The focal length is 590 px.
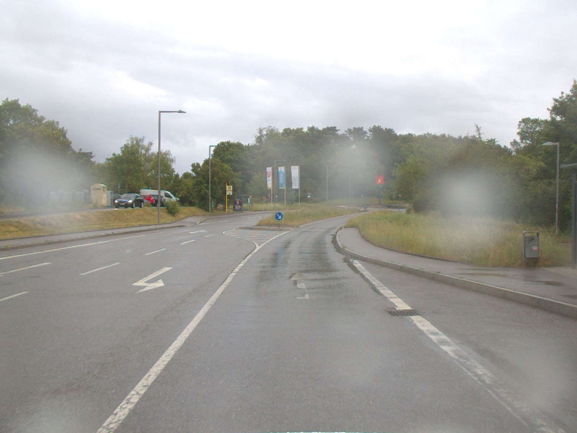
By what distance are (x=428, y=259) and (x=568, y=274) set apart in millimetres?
4624

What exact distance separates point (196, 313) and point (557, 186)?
25.5m

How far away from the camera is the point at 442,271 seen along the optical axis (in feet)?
45.9

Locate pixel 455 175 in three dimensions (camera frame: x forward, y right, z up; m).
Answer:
(50.57, 14.33, 3.32)

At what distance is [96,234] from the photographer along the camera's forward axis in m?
28.5

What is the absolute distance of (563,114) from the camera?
1319 inches

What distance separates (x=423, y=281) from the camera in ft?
43.5

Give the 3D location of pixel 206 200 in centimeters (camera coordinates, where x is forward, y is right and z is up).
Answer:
(7537, -1040, 189)

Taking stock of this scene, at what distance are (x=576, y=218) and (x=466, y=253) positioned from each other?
316cm

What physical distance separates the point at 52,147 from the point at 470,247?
40.4 metres

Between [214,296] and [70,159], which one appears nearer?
[214,296]

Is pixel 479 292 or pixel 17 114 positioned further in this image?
pixel 17 114

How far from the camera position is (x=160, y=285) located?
480 inches

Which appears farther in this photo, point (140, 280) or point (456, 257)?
point (456, 257)

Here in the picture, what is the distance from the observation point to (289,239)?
43.1m

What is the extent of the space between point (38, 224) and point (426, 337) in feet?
85.2

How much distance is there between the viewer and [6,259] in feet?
53.6

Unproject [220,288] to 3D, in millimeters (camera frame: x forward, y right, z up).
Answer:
(12061, -1381, -1382)

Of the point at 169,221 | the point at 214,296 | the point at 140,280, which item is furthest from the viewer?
the point at 169,221

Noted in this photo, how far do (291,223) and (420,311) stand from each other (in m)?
40.9

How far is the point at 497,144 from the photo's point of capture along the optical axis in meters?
49.3

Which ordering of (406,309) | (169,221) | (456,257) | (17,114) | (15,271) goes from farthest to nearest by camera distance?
(17,114) > (169,221) > (456,257) > (15,271) > (406,309)

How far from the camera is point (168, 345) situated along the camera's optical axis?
22.5 ft
